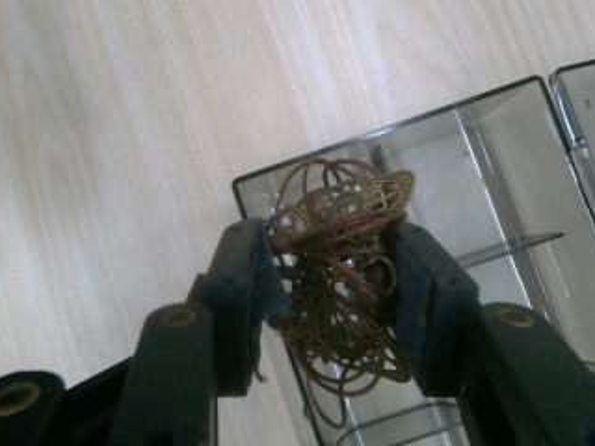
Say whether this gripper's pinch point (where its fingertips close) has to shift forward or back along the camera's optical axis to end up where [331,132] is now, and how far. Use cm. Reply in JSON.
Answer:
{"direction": "forward", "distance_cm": 8.2}

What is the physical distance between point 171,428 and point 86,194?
0.180 meters

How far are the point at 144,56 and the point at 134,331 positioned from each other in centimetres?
13.7

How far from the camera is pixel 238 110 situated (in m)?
0.196

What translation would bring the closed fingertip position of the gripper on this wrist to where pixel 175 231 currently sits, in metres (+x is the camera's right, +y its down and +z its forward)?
(-0.065, -0.002, 0.083)

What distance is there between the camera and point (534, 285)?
0.191 m

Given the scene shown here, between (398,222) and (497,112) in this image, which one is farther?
(497,112)

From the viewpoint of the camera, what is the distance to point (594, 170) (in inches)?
5.99

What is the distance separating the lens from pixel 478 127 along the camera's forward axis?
0.193 metres

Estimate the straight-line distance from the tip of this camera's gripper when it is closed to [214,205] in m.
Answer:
0.096

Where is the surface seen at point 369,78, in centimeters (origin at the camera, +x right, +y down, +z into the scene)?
(3.4, -6.9, 19.5)

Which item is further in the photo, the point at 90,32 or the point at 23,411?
the point at 90,32

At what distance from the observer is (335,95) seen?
0.195 metres

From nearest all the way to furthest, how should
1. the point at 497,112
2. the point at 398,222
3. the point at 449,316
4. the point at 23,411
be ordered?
the point at 23,411 < the point at 449,316 < the point at 398,222 < the point at 497,112

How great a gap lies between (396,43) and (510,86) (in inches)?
2.48

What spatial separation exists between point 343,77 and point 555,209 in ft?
0.382

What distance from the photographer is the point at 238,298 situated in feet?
0.237

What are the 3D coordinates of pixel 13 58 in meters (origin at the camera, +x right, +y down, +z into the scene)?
(-0.145, -0.084, 0.200)

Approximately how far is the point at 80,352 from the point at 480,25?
0.250 meters

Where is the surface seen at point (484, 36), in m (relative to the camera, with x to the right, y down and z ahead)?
(0.089, -0.089, 0.194)

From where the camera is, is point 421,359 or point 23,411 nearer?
point 23,411

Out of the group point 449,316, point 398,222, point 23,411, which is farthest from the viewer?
point 398,222

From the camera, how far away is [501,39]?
19.3 cm

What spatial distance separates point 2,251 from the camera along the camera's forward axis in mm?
197

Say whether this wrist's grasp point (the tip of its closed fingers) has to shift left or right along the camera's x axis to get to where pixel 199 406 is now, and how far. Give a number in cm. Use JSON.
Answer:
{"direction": "left", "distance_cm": 1.7}

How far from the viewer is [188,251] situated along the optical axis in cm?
19.6

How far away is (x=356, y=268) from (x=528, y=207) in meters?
0.136
